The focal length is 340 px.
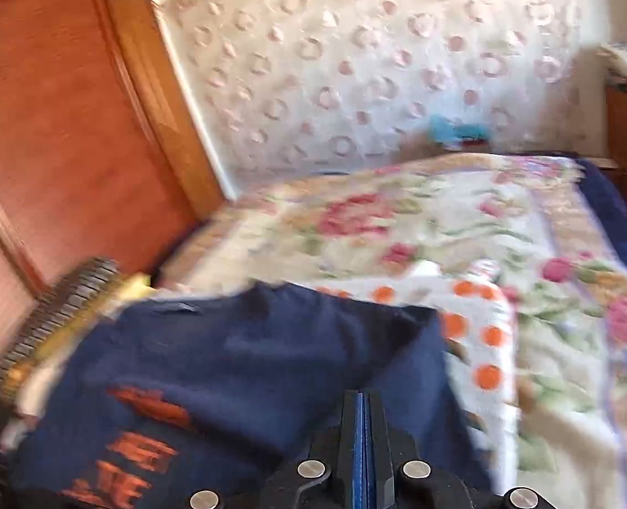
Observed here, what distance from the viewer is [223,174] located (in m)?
2.288

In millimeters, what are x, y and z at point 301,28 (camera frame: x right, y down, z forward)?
(-110, -1251, 1600)

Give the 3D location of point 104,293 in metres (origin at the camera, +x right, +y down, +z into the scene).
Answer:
(-0.332, 0.046, 0.471)

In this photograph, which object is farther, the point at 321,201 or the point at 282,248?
the point at 321,201

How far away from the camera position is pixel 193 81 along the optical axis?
75.95 inches

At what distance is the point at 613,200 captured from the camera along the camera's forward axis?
0.653 m

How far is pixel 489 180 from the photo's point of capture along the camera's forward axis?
933 millimetres

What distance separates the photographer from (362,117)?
180.8cm

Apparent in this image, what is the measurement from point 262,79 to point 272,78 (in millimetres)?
65

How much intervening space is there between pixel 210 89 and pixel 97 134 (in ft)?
3.789

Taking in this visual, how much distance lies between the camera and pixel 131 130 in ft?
3.617

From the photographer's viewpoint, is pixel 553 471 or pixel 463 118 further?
pixel 463 118

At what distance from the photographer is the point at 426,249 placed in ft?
2.351

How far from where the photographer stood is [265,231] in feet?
3.471

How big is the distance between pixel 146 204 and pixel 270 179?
111.3 cm

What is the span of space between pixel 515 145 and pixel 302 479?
1944 millimetres

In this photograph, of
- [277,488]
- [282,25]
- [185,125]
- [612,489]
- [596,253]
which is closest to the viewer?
[277,488]

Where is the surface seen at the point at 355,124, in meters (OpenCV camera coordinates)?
(0.215, -0.739, 1.843)

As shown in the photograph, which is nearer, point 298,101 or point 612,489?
point 612,489

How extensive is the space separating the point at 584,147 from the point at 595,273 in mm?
1458

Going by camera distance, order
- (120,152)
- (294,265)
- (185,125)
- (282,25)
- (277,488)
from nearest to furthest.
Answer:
(277,488) → (294,265) → (120,152) → (282,25) → (185,125)

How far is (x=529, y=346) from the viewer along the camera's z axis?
40.8 cm

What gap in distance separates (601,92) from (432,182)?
51.62 inches
